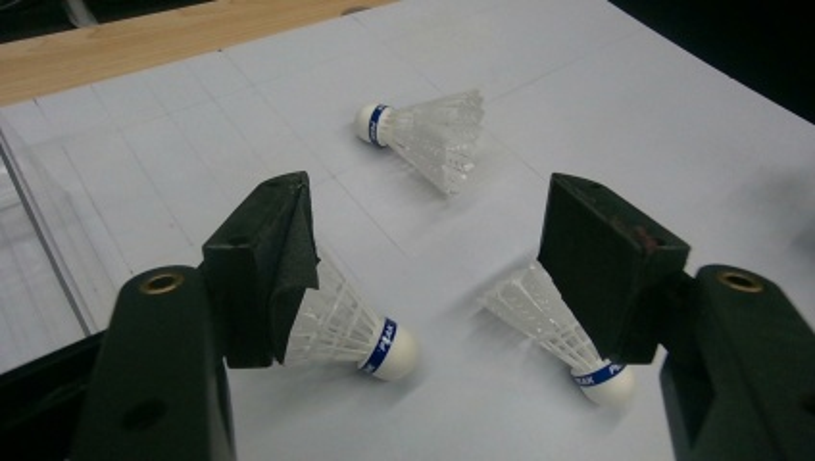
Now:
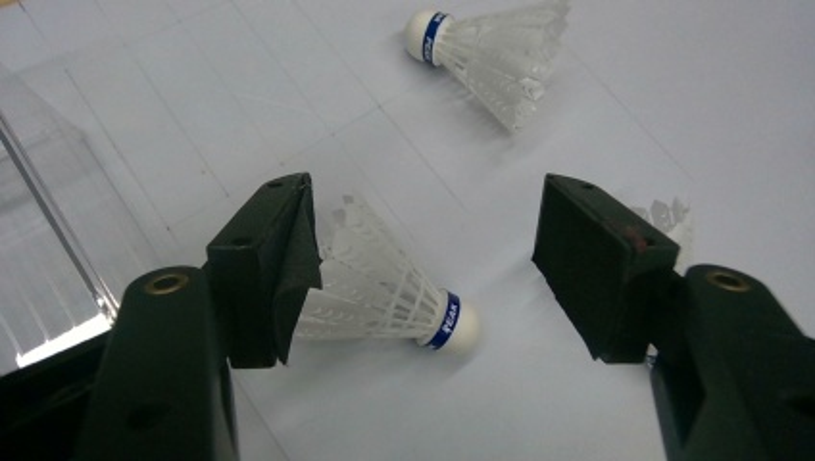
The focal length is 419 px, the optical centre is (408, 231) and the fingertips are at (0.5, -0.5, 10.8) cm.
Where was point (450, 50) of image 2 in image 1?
[392, 131]
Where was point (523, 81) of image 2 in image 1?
[455, 156]
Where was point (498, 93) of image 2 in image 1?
[432, 159]
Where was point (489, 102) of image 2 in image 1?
[427, 171]
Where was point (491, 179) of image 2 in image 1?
[429, 233]
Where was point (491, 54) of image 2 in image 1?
[424, 130]
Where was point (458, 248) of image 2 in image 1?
[400, 289]
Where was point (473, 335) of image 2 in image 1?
[411, 358]
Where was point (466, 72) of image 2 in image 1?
[406, 148]
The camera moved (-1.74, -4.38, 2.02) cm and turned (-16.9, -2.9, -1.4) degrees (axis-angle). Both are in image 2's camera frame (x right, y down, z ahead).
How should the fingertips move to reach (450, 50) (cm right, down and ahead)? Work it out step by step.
In image 1: (392, 131)
Lens distortion: small
With the camera's turn undone = (392, 131) rotated by (16.9, 2.9, 1.4) degrees = (417, -14)
Parallax in y = -14 - 50 = -64 px
Pixels from centre = -14 - 231 = -245 px
Depth = (focal length × move down - pixels from centre × move ahead) / parallax = (419 × (-4.38) - (-245) × 2.02) / (-64) = (-1835.22 - (-494.9)) / (-64) = -1340.32 / (-64) = 20.9 cm
Right of the camera = (x - centre x) × depth / focal length = (450 - 408) × 20.9 / 419 = 2.1 cm
Down from the camera = (y - centre y) × depth / focal length = (50 - 231) × 20.9 / 419 = -9.0 cm
From the fingertips = (right, down, depth) - fingertips = (2.1, -9.0, 20.9) - (0.5, -0.5, 10.8) = (1.6, -8.5, 10.1) cm
Would closing now pinch that exact spot? no
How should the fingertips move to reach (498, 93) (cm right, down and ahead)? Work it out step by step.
In image 1: (432, 159)
Lens distortion: small
With the camera's turn undone = (432, 159) rotated by (16.9, 2.9, 1.4) degrees = (461, 21)
Parallax in y = 21 - 93 = -72 px
Pixels from centre = 21 - 231 = -210 px
Depth = (focal length × move down - pixels from centre × move ahead) / parallax = (419 × (-4.38) - (-210) × 2.02) / (-72) = (-1835.22 - (-424.2)) / (-72) = -1411.02 / (-72) = 19.6 cm
Right of the camera = (x - centre x) × depth / focal length = (498 - 408) × 19.6 / 419 = 4.2 cm
Down from the camera = (y - centre y) × depth / focal length = (93 - 231) × 19.6 / 419 = -6.5 cm
From the fingertips = (right, down, depth) - fingertips = (4.2, -6.5, 19.6) - (0.5, -0.5, 10.8) = (3.7, -6.0, 8.8) cm
Would closing now pinch that exact spot? no
